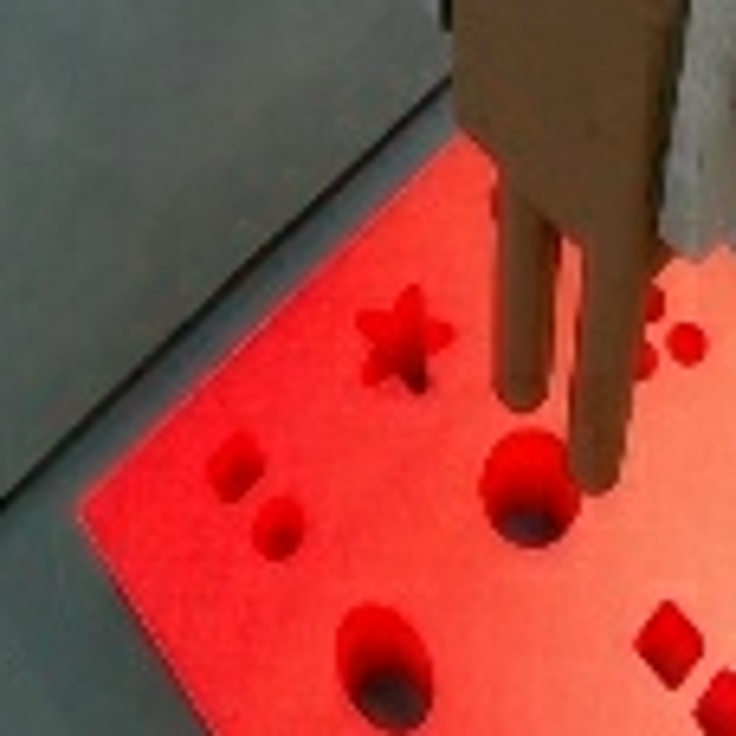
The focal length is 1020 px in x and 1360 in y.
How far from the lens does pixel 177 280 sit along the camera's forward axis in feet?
1.450

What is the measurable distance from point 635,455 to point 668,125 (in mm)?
246

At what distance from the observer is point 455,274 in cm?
39.0

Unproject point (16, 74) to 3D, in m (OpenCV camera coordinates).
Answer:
(-0.129, -0.082, 0.393)

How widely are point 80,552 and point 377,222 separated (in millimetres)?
150

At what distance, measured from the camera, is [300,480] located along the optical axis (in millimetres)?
362

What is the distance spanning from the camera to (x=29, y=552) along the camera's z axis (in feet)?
1.375

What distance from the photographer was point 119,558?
1.176 feet

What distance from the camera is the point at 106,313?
430 millimetres

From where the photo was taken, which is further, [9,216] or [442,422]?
[9,216]

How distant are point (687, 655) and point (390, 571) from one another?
10.3cm

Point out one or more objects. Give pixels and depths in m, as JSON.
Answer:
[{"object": "glossy red block", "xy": [519, 642], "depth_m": 0.331}]

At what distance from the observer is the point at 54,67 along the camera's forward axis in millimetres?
400

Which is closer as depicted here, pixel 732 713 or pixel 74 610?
pixel 732 713

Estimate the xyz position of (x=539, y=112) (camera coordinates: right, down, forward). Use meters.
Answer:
(0.024, -0.027, 0.137)

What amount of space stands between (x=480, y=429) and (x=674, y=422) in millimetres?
70

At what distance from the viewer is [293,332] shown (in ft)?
1.271

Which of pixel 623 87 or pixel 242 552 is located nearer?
pixel 623 87
